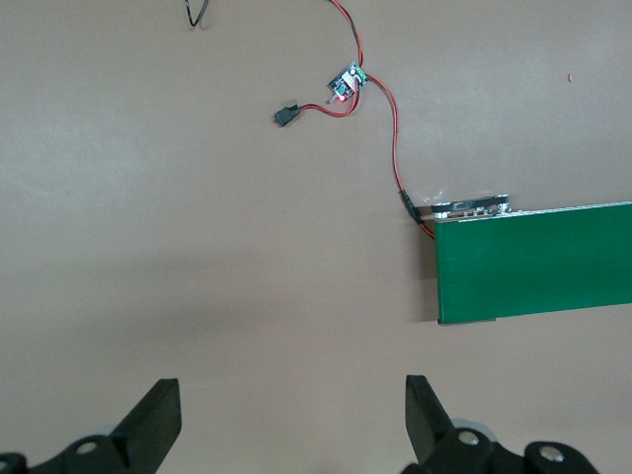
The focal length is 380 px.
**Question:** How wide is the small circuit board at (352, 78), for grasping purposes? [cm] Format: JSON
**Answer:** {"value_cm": 3.4}

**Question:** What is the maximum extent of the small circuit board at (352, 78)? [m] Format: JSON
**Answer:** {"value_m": 0.058}

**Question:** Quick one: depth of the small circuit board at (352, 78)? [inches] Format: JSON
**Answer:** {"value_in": 21.8}

